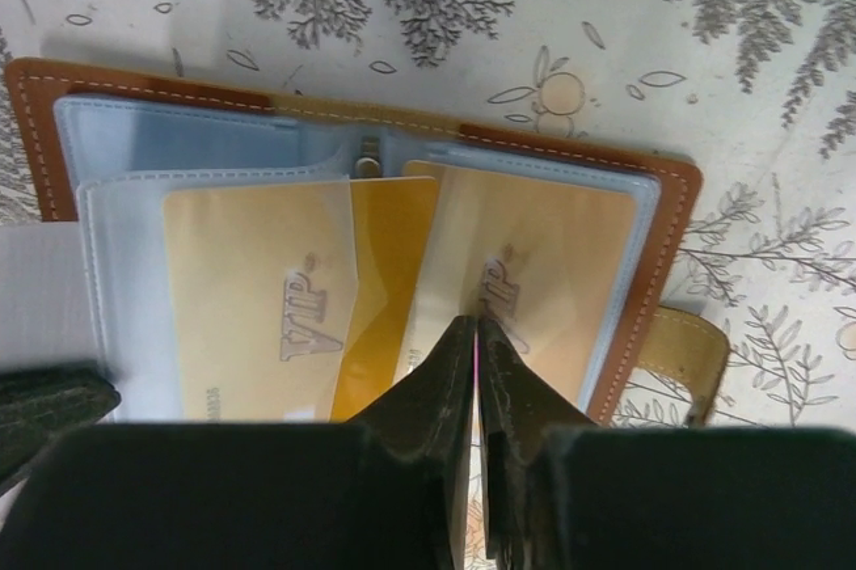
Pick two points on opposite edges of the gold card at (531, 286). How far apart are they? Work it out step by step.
True size ≈ 4.9 cm
Edge pixels: (421, 269), (609, 299)
Apparent size = √((609 − 421)² + (299 − 269)²) = 190 px
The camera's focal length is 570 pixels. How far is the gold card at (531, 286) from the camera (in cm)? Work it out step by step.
Distance from the camera = focal length × true size ÷ apparent size = 570 × 4.9 ÷ 190 = 14.7 cm
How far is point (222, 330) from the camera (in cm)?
11.8
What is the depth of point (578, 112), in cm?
12.9
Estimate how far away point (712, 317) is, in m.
0.154
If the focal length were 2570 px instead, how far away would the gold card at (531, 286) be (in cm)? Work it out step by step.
Distance from the camera = focal length × true size ÷ apparent size = 2570 × 4.9 ÷ 190 = 66.3 cm
